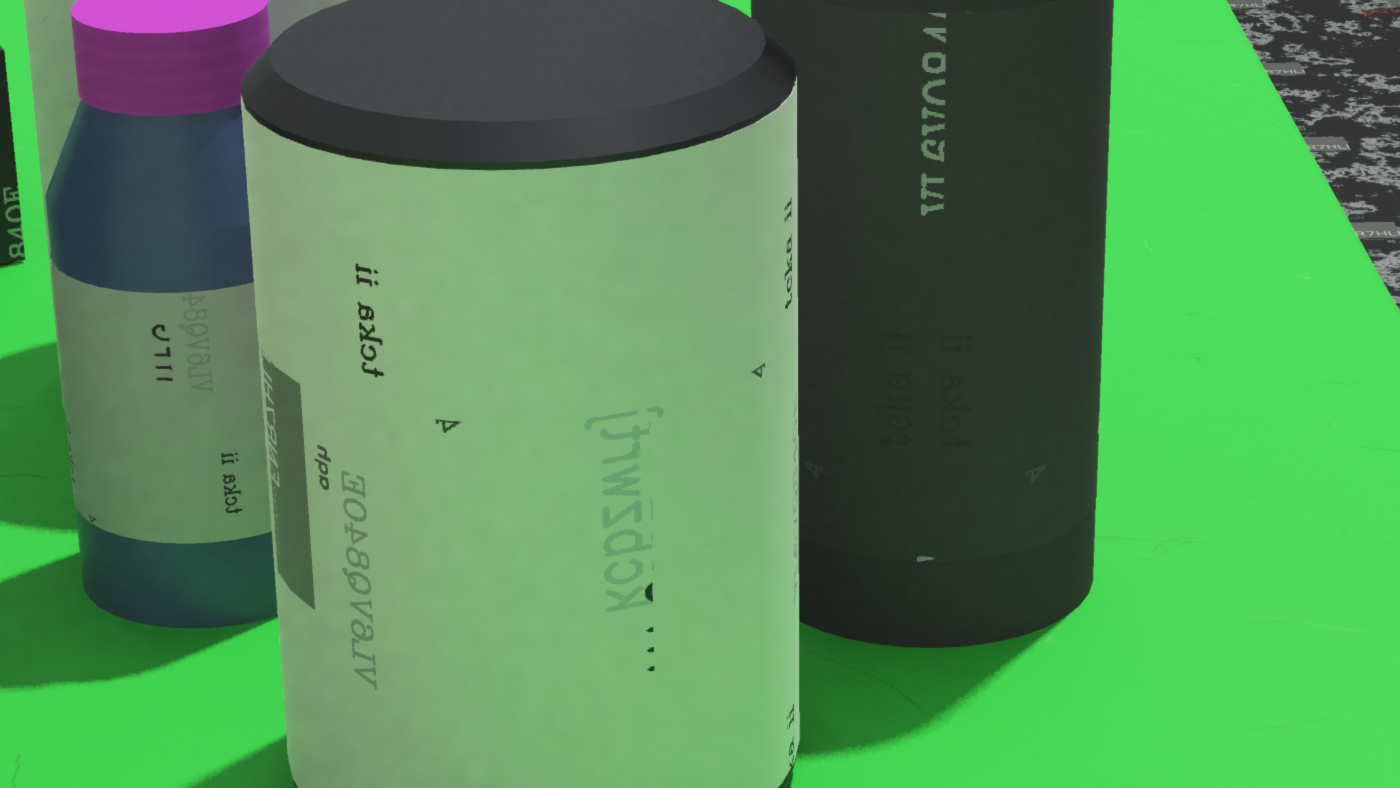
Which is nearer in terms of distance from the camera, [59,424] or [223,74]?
[223,74]

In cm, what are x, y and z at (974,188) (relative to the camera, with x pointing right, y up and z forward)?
(4.0, 3.0, 49.2)

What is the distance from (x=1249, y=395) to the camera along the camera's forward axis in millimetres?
612

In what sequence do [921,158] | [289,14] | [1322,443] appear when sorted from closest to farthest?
1. [921,158]
2. [289,14]
3. [1322,443]

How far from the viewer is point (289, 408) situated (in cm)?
44.4

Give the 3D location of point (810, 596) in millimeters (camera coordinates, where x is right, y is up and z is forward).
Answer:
(17, -32, 527)

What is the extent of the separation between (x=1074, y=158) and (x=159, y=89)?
0.14 metres

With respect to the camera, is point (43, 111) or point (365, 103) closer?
point (365, 103)

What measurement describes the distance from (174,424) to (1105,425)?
0.17m

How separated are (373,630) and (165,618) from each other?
0.10m

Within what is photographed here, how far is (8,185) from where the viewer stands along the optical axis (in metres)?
0.68

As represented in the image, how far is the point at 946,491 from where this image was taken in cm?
51.1

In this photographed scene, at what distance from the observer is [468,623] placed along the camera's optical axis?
17.27 inches

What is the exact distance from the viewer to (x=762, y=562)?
1.490 ft

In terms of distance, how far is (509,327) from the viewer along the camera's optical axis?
42.2 cm

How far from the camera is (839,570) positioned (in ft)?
1.71

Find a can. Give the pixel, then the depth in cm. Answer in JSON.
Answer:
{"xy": [530, 391], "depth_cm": 42.5}

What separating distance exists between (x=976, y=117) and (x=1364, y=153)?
10.295ft
